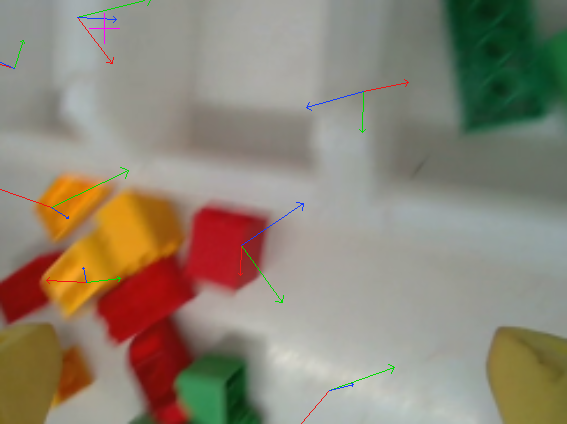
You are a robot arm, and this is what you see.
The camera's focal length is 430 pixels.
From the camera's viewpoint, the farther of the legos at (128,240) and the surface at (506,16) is the legos at (128,240).
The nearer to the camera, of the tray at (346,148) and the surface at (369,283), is the tray at (346,148).
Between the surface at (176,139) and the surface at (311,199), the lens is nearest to the surface at (311,199).
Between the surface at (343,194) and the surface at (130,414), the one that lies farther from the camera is the surface at (130,414).
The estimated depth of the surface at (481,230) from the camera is 0.172 m.
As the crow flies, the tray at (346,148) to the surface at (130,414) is 0.266 m.
